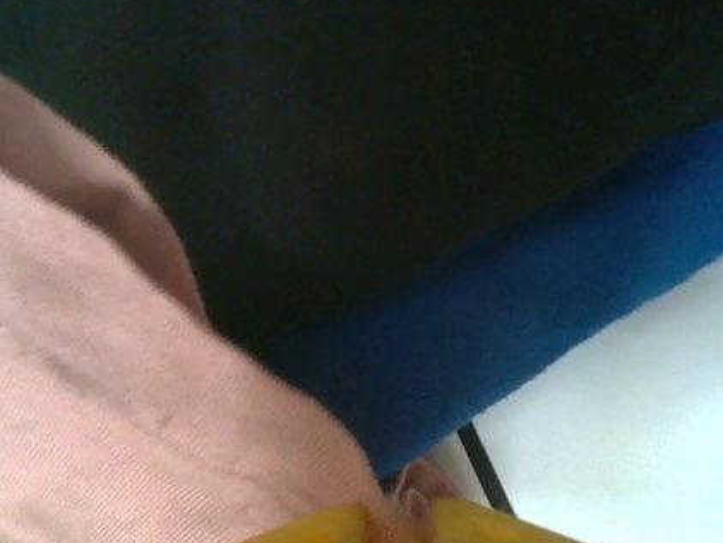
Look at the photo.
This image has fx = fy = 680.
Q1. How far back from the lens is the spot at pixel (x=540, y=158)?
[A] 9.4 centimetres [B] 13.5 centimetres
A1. [A]

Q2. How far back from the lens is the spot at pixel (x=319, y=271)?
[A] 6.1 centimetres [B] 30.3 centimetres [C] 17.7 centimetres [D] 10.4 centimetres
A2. [D]

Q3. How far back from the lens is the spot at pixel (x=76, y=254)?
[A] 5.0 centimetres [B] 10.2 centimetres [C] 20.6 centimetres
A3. [B]

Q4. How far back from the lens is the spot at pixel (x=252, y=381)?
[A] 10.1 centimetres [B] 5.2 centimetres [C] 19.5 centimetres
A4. [A]

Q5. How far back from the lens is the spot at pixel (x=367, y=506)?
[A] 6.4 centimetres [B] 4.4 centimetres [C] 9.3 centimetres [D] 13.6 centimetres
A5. [C]

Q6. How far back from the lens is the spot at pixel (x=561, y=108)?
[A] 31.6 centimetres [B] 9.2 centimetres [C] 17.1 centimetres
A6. [B]

